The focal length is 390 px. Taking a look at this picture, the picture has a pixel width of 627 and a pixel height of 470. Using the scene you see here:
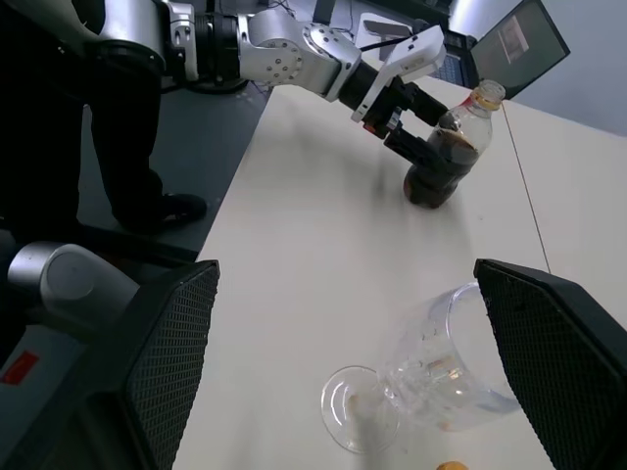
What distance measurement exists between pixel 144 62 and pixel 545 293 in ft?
1.175

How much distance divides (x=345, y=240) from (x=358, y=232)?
2.0cm

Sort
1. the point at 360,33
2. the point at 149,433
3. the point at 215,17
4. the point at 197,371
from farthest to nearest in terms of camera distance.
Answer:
the point at 360,33 > the point at 215,17 > the point at 197,371 > the point at 149,433

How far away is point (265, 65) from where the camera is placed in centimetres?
39.4

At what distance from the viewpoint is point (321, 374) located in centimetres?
31.7

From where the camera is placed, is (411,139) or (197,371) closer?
(197,371)

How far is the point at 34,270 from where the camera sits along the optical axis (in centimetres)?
38.7

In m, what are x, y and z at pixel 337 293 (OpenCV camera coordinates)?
(0.027, 0.056, 0.367)

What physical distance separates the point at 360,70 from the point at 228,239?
22.7cm

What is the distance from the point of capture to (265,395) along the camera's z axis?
0.973 ft

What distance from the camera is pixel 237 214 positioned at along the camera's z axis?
0.394 m

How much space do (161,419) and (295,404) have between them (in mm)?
255

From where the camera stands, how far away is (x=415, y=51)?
374mm

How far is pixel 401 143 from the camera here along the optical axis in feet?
1.346

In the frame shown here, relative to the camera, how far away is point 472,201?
1.633ft

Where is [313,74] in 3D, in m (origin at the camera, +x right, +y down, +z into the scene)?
(0.005, -0.171, 0.412)

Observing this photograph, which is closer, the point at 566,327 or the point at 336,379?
the point at 566,327

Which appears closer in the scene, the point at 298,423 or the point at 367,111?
the point at 298,423

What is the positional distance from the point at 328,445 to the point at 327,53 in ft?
1.188

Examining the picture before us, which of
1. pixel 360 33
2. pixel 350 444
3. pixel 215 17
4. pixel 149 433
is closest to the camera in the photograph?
pixel 149 433

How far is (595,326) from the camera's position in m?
0.064

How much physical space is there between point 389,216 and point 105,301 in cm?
35.7

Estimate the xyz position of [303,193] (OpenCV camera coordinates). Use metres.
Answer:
(-0.007, -0.046, 0.433)
